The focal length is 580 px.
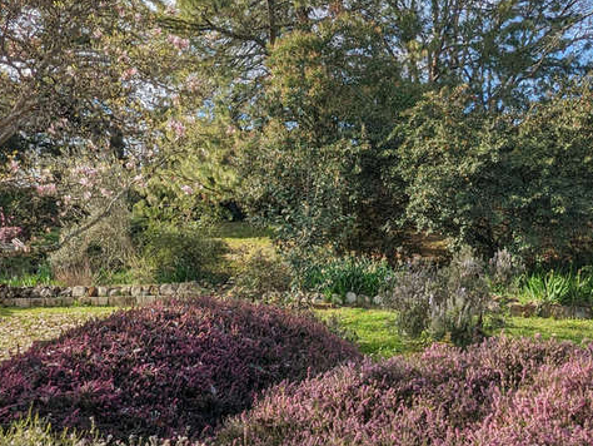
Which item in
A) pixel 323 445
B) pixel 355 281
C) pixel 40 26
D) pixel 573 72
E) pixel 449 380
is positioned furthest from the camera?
pixel 573 72

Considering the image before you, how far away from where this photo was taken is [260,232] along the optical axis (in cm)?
1673

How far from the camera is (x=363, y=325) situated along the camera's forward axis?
7301mm

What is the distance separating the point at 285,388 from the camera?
149 inches

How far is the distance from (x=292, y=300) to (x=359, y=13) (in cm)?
935

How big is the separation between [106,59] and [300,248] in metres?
6.45

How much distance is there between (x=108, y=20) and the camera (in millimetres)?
5476

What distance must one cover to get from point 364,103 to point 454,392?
10.4 meters

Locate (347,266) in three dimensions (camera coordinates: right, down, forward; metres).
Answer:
(0.91, 0.82, 10.48)

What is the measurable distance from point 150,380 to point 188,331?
0.65 meters

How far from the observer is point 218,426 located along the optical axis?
3.60m

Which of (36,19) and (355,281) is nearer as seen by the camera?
(36,19)

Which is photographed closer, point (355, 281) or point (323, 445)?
point (323, 445)

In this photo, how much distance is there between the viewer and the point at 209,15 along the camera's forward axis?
48.5 ft

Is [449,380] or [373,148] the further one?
[373,148]

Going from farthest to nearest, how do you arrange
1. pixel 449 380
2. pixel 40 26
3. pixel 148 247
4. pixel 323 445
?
1. pixel 148 247
2. pixel 40 26
3. pixel 449 380
4. pixel 323 445

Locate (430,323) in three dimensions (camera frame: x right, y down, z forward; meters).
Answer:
(1.30, 1.00, 5.56)

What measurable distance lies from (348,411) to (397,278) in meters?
4.79

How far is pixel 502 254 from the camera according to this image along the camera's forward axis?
8164 mm

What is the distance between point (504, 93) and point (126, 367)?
13682 millimetres

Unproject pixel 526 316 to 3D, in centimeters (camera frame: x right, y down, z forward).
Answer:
(332, 138, 830)

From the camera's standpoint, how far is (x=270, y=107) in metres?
12.9

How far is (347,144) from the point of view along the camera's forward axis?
12.4 m
